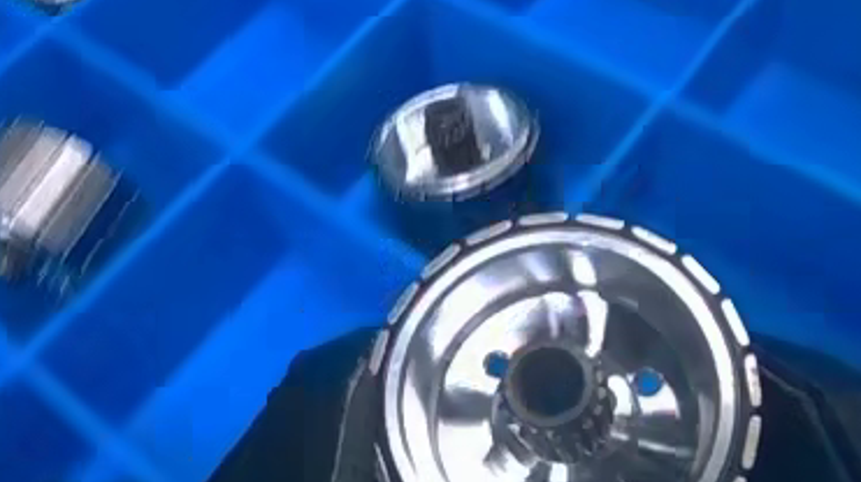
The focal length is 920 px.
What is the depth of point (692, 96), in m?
0.167
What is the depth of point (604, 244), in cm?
9.6
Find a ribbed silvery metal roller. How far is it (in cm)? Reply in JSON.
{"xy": [562, 367], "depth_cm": 9.3}
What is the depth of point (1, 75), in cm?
17.7
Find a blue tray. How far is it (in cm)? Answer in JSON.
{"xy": [852, 119], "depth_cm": 18.1}
